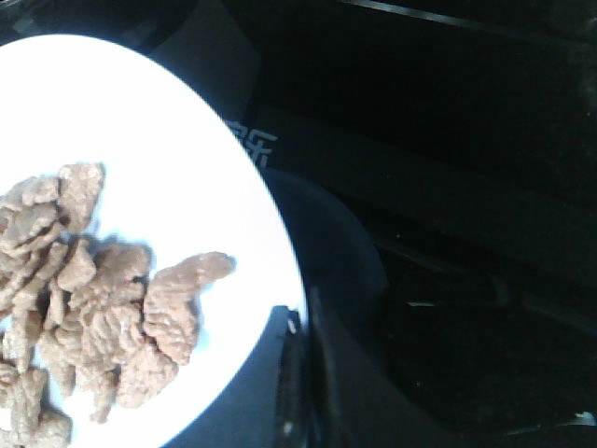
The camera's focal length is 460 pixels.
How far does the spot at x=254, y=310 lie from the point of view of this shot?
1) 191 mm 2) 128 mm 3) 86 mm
2
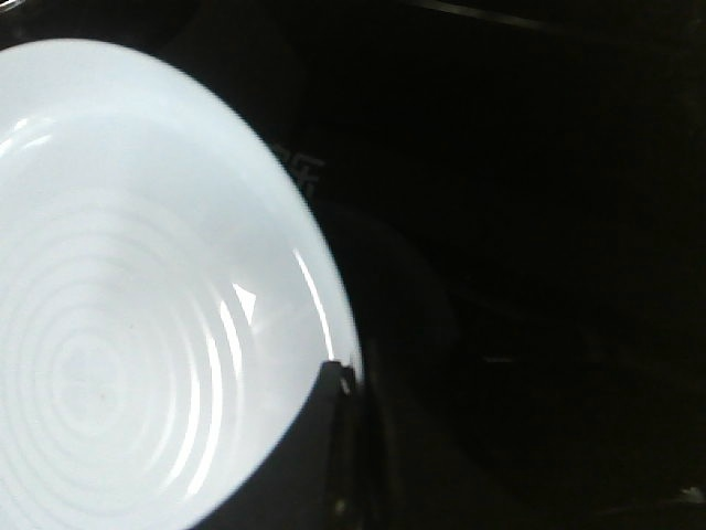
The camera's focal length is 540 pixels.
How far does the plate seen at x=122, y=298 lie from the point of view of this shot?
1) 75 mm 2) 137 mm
2
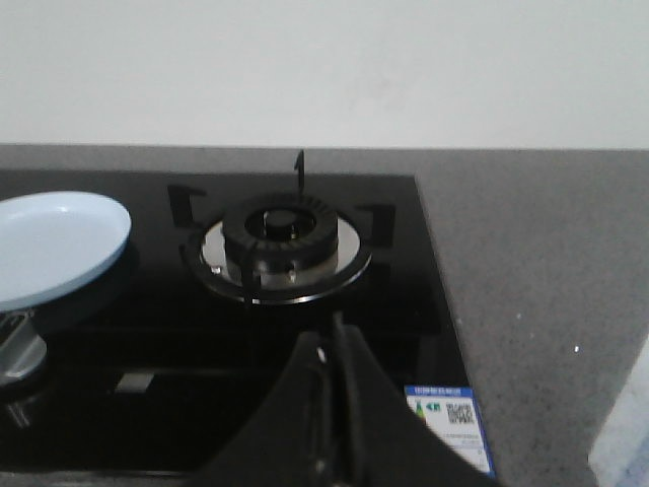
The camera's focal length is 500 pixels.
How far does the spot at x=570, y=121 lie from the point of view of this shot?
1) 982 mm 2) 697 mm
2
